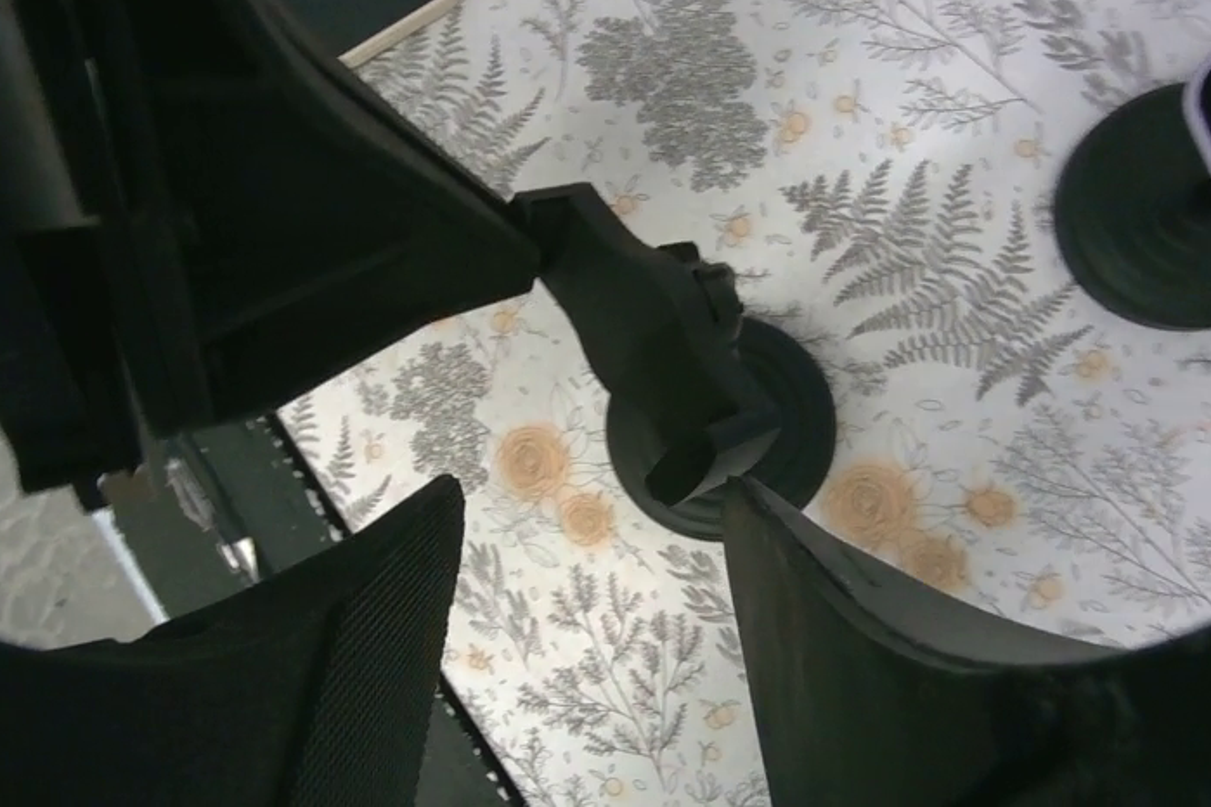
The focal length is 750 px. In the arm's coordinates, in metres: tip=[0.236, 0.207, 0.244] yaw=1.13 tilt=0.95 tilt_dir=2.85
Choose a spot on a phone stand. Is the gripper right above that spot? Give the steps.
Phone stand: at (1154, 251)
Going straight down, the gripper lands at: (694, 464)
Offset right in the picture ≈ 0.208 m
Offset up in the picture ≈ 0.096 m
Picture right, in the arm's axes = (cos(yaw), sin(yaw)) = (cos(1.13), sin(1.13)) = (0.427, 0.904)
Picture up, in the arm's axes = (-sin(yaw), cos(yaw)) = (-0.904, 0.427)
Move = offset right · picture right + offset up · picture up = 0.208 · (0.427, 0.904) + 0.096 · (-0.904, 0.427) = (0.002, 0.229) m
Goal = tip + move = (0.236, 0.207) + (0.002, 0.229) = (0.238, 0.436) m
Length of the move = √(0.002² + 0.229²) = 0.229 m
Lined up (within 0.02 m)? 0.229 ≥ 0.02, so no
